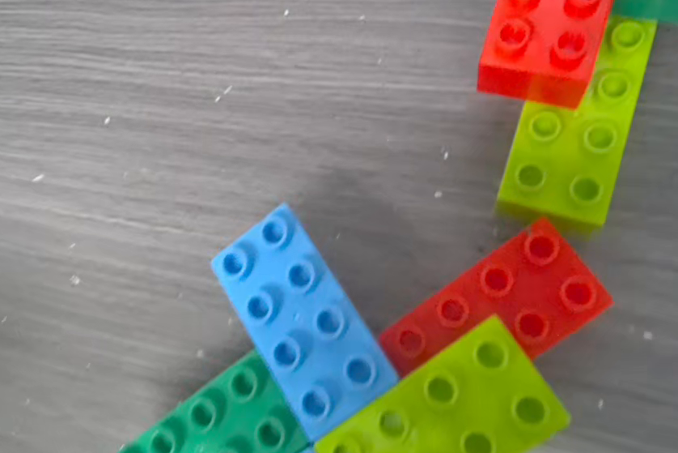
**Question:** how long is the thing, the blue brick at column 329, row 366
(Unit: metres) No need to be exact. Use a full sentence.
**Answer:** Lengthwise, the blue brick at column 329, row 366 comes in at around 0.06 metres.

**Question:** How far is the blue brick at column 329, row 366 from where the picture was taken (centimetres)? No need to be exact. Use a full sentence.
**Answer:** The z-distance from the camera to the blue brick at column 329, row 366 is 16 centimetres.

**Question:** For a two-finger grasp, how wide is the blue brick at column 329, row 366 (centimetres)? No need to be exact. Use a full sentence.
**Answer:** The blue brick at column 329, row 366 is approximately 3 centimetres in width.

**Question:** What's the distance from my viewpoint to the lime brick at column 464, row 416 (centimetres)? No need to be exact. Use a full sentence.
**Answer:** The distance between the lens and the lime brick at column 464, row 416 is 15 centimetres.

